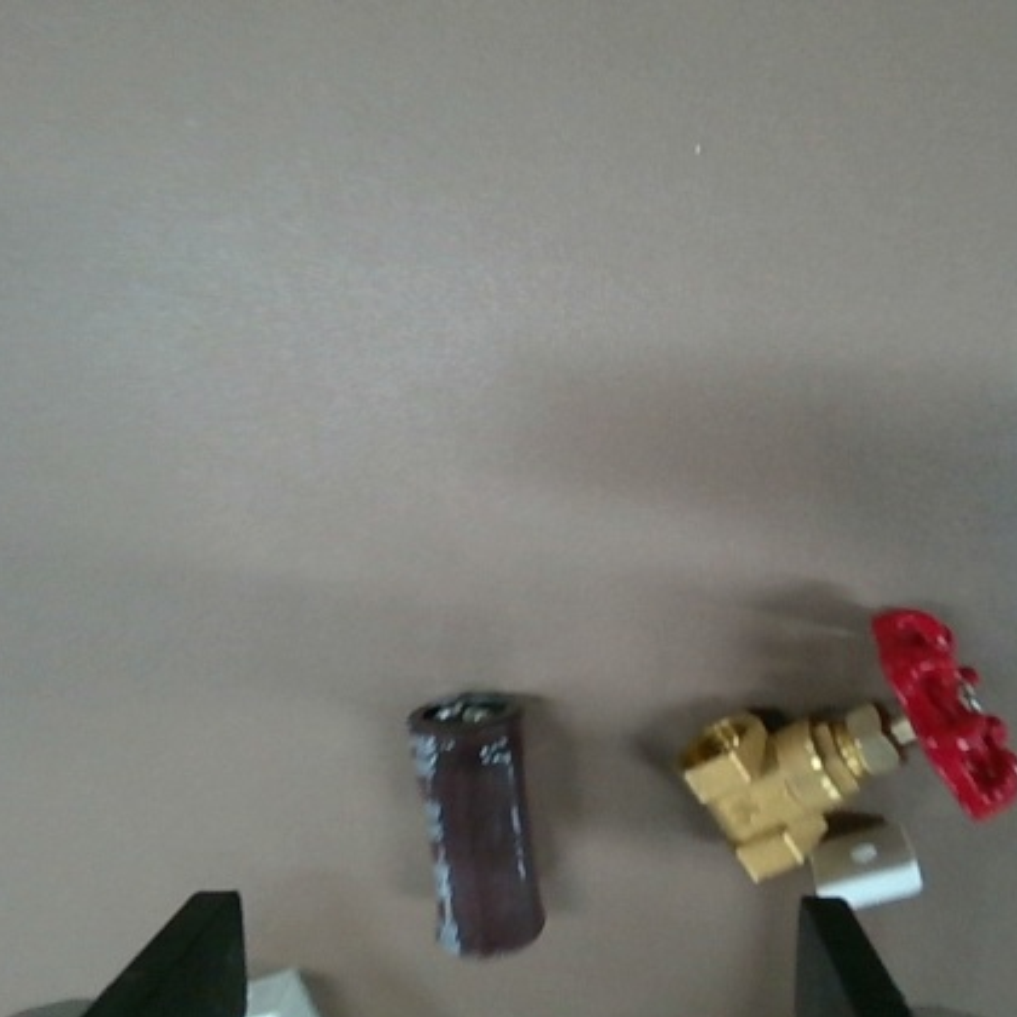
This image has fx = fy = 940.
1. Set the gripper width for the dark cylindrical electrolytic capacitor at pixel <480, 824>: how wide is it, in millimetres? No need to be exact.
Approximately 26 mm.
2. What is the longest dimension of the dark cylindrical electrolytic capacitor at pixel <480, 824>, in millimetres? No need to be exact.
Approximately 67 mm.
